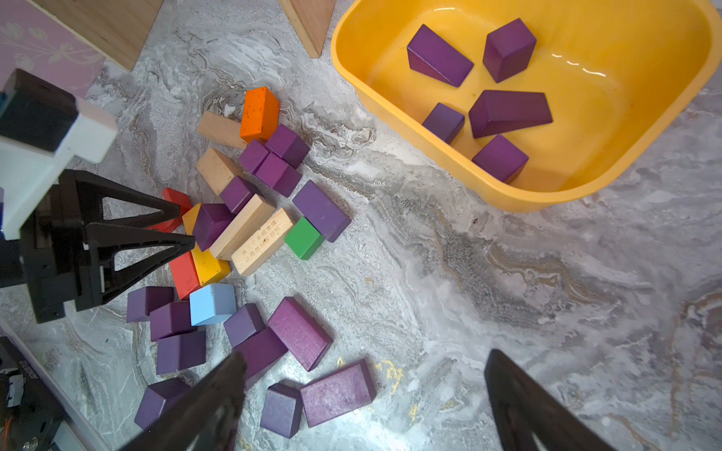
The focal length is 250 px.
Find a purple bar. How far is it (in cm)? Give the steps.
Pixel: (322, 212)
Edge pixels: (299, 190), (341, 232)
Size in pixels = sqrt((341 - 299)^2 + (232 - 190)^2) = 59 px
True size: about 6.3 cm
Depth = focal length * true size / size in pixels = 250 * 6.3 / 59 = 26.7 cm
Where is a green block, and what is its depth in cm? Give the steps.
Pixel: (304, 238)
Edge pixels: (292, 228), (315, 250)
Size in pixels = sqrt((315 - 292)^2 + (250 - 228)^2) = 32 px
True size: about 3.2 cm
Depth = focal length * true size / size in pixels = 250 * 3.2 / 32 = 25.0 cm
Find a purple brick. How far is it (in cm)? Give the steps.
Pixel: (437, 60)
Edge pixels: (410, 41), (463, 80)
Size in pixels = sqrt((463 - 410)^2 + (80 - 41)^2) = 66 px
True size: about 6.4 cm
Depth = focal length * true size / size in pixels = 250 * 6.4 / 66 = 24.2 cm
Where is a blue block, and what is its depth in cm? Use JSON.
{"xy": [214, 299], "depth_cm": 24.8}
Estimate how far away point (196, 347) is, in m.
0.261
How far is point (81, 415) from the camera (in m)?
0.298
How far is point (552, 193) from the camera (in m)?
0.149
